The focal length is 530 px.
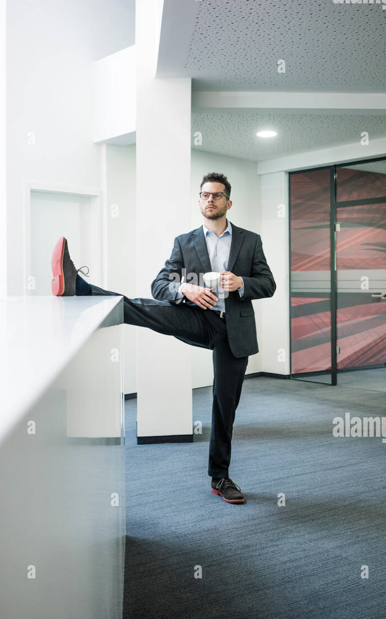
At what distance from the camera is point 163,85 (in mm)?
3615

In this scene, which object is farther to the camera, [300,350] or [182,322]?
[300,350]

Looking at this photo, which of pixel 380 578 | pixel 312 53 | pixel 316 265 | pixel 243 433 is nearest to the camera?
pixel 380 578

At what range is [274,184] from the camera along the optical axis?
630cm

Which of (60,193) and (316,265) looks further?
(316,265)

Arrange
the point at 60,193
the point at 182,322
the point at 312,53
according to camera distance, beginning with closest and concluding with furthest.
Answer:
the point at 182,322 < the point at 312,53 < the point at 60,193

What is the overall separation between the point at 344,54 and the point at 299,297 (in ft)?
10.5

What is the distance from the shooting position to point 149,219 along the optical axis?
3.66m

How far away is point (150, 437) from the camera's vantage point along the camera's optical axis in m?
3.67

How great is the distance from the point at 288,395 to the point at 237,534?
312 centimetres

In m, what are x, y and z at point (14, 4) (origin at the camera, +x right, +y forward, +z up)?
(-1.51, 4.55, 2.59)

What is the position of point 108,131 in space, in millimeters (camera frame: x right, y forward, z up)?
(-779, 4938, 1644)

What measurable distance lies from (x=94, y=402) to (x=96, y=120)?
16.3 ft

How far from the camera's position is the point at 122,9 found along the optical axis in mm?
5433

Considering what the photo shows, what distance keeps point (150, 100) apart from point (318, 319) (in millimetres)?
3296

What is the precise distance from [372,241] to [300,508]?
364 centimetres

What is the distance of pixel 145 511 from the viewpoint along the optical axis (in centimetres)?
248

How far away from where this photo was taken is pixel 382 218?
17.6 ft

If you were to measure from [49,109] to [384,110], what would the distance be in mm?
2851

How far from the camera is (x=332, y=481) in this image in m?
2.88

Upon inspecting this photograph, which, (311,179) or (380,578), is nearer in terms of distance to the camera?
(380,578)

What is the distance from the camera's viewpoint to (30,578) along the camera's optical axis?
0.77ft

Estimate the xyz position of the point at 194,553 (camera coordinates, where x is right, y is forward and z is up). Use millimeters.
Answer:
(7, 2078, -948)
